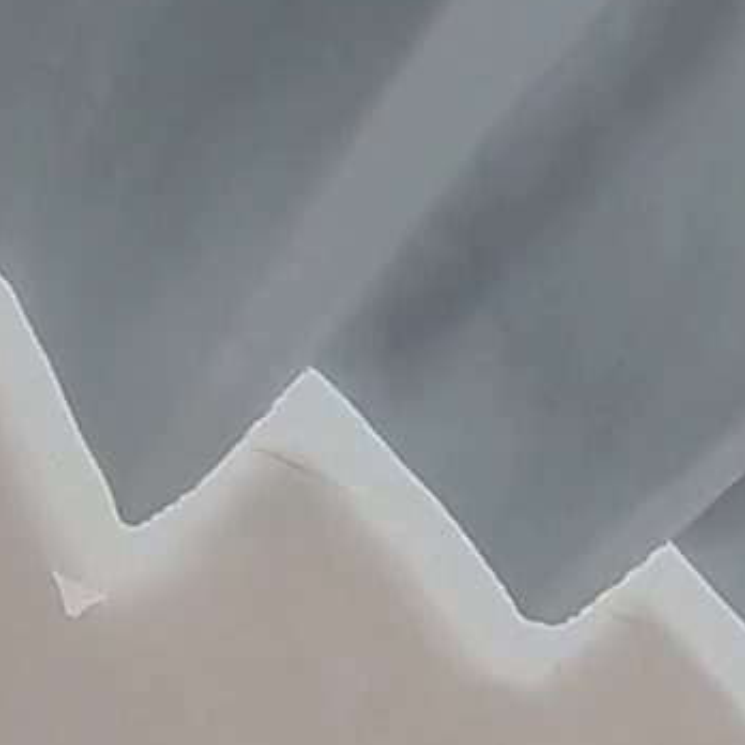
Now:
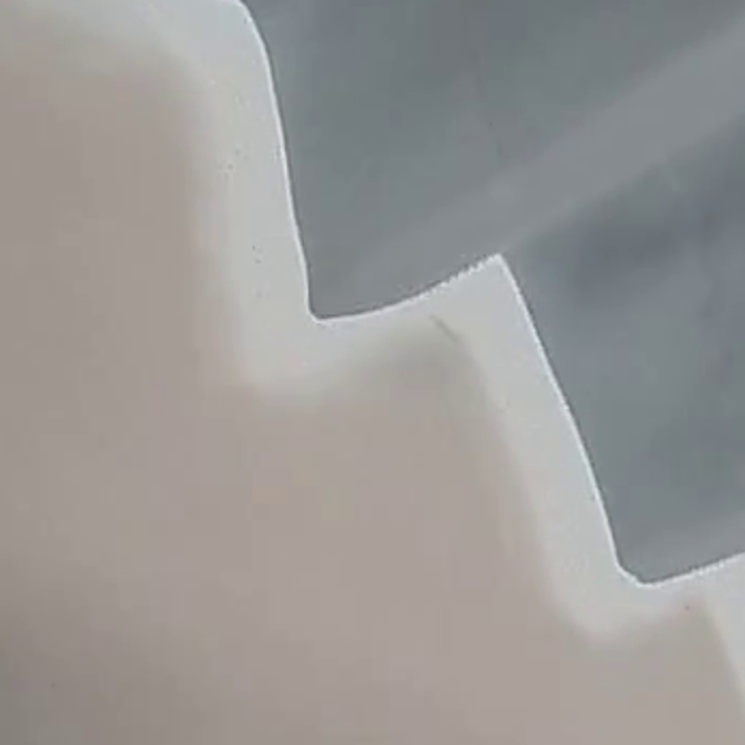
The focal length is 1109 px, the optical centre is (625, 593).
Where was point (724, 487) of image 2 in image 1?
[592, 509]
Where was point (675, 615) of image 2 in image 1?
[613, 632]
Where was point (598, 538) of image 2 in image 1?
[496, 599]
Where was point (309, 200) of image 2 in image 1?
[86, 413]
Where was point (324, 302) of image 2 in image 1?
[130, 507]
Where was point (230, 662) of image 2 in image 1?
out of view
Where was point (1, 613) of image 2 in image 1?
out of view
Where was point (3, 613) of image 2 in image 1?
out of view
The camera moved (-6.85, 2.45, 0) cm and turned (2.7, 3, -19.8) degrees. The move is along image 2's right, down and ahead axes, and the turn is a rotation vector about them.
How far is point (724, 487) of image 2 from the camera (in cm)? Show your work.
Match in image 1: (592, 509)
Lens distortion: small
With the camera's turn undone = (592, 509) rotated by (-2.7, -3, 19.8) degrees = (557, 544)
Parallax in x = 557 - 724 = -167 px
Pixels from centre = 557 - 625 = -68 px
Depth = (focal length * move right - pixels from centre * move ahead) / parallax = (1109 * (-6.85) - (-68) * 0) / (-167) = (-7596.65 - 0) / (-167) = -7596.65 / (-167) = 45.5 cm
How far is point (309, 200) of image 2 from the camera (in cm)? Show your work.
Match in image 1: (86, 413)
Lens distortion: too large to triangulate
Depth ~ 36.2 cm
